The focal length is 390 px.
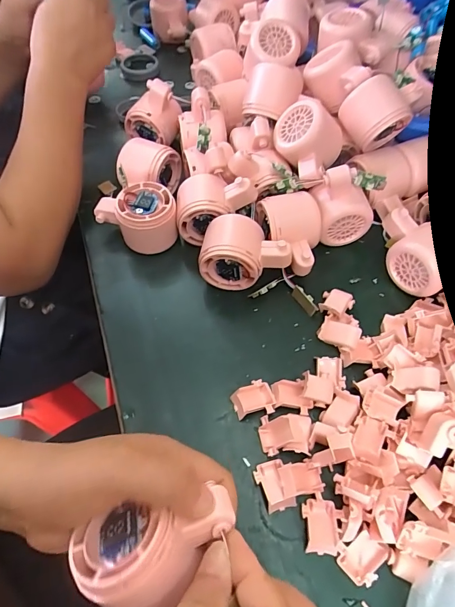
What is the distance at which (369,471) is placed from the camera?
0.276m

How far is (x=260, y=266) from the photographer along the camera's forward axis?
1.174 feet

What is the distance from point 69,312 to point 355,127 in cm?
44.5

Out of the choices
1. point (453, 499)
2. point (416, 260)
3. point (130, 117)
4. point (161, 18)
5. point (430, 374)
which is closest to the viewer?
point (453, 499)

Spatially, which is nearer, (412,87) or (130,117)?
(412,87)

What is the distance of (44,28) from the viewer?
1.260 feet

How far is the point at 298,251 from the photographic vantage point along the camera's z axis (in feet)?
1.194

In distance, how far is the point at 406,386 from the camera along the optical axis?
305mm

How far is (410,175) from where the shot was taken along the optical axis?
412 millimetres

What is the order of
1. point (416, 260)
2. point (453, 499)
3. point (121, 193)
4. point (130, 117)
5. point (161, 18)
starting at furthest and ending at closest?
point (161, 18), point (130, 117), point (121, 193), point (416, 260), point (453, 499)

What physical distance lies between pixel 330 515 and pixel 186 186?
1.039 feet

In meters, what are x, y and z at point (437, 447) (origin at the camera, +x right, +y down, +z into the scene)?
(0.144, 0.098, 0.266)

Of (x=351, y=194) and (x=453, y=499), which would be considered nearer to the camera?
(x=453, y=499)

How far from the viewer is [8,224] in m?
0.352

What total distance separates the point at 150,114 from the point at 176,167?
0.072 metres

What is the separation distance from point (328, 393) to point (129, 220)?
0.239 m

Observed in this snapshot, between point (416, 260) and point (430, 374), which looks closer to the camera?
point (430, 374)

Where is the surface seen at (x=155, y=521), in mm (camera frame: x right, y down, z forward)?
(-37, 112, 200)

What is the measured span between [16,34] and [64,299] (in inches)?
13.12

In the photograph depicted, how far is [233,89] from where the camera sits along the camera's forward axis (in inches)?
18.19

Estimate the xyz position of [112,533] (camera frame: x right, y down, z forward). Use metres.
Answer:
(-0.060, 0.120, 0.204)

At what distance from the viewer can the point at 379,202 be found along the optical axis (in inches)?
16.18

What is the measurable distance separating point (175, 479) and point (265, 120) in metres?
0.355
